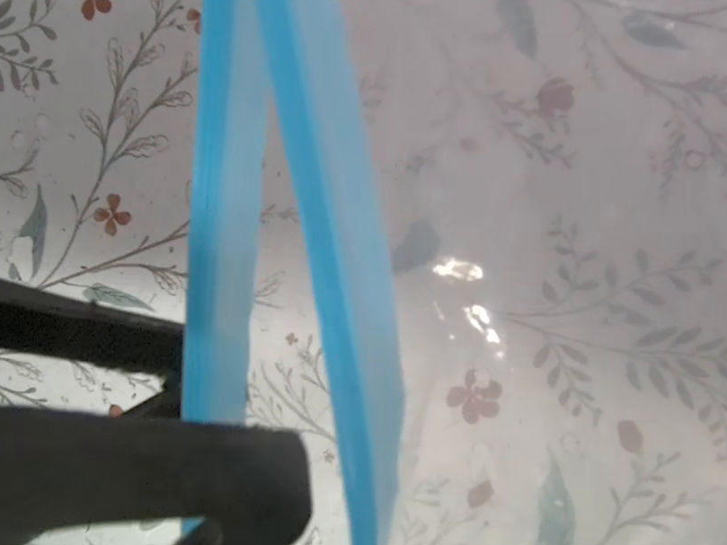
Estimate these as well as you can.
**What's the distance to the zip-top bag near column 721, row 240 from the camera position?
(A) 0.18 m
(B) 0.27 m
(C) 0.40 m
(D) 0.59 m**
A

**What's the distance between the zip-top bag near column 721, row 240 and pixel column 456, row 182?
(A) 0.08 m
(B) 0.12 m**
A

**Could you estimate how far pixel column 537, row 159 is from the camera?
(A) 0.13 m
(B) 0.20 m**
B

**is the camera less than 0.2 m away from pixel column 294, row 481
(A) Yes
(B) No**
A

